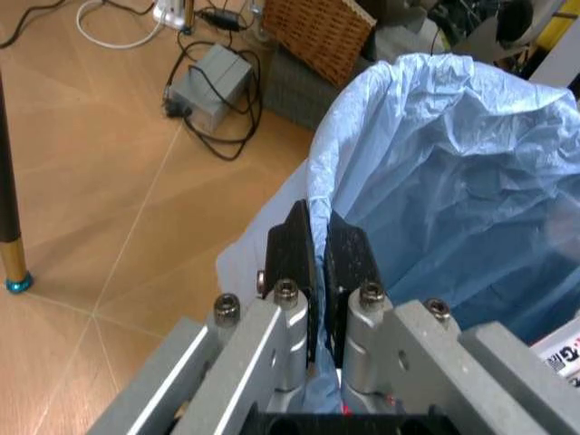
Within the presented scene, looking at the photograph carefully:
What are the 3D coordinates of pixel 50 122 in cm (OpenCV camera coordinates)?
(-51.3, -15.7, 62.8)

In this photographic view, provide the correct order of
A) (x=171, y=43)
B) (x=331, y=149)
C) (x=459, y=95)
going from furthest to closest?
(x=171, y=43) → (x=459, y=95) → (x=331, y=149)

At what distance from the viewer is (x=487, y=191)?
0.597 ft

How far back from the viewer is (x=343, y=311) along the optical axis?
8.5 cm

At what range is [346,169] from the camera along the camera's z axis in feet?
0.494

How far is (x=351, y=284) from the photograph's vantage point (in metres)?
0.085

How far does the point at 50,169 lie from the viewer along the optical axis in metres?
0.578

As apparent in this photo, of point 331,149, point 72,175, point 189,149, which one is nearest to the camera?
point 331,149

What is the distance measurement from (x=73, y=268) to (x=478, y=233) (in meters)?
0.592

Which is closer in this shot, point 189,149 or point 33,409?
point 33,409

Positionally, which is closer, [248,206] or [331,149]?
[331,149]

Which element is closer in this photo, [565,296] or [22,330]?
[565,296]

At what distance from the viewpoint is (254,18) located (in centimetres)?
110.6

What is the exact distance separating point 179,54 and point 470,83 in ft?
2.963

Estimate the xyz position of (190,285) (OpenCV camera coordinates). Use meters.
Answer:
(-0.184, 0.094, 0.556)

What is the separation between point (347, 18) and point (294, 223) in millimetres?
788

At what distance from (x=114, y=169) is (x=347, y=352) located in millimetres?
672

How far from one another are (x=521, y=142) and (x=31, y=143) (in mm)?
785

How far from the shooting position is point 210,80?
0.791m

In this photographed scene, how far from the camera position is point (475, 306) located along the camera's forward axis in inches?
8.45

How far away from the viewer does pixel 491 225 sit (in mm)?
191

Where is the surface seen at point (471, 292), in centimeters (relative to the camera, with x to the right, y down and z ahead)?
(13.5, 4.0, 21.2)

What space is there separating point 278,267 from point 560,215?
0.605ft
